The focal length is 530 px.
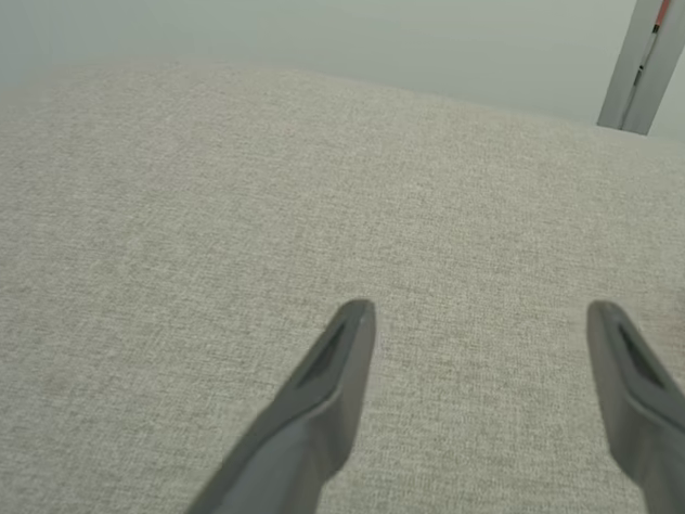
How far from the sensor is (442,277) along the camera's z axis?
0.773 ft

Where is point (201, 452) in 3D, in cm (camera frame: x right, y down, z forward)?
(-4.4, 6.2, 17.7)

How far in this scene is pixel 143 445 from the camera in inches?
7.09

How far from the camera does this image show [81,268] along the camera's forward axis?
0.24 meters

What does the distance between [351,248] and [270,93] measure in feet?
0.62

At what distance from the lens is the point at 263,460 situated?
0.07 metres

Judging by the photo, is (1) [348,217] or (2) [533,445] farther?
(1) [348,217]

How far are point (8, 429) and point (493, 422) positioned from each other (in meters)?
0.16

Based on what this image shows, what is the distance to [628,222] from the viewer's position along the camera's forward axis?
0.27 meters

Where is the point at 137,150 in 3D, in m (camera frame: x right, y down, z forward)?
(-0.109, -0.058, 0.323)

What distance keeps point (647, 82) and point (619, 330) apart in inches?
27.32

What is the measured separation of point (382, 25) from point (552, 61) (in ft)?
0.72

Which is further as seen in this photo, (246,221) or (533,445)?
(246,221)

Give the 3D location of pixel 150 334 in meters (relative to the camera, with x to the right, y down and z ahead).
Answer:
(-0.069, 0.029, 0.214)

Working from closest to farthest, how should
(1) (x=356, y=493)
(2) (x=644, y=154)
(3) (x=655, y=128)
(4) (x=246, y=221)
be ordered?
(1) (x=356, y=493) → (4) (x=246, y=221) → (2) (x=644, y=154) → (3) (x=655, y=128)

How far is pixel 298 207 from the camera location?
276 mm

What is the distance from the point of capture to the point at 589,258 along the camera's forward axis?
246mm

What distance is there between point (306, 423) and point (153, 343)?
14.8cm

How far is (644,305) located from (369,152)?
181 mm

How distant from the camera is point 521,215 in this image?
276 millimetres

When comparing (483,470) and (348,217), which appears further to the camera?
(348,217)

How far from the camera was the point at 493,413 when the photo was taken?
18.2 cm

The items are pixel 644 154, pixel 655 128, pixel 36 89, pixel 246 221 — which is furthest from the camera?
pixel 655 128
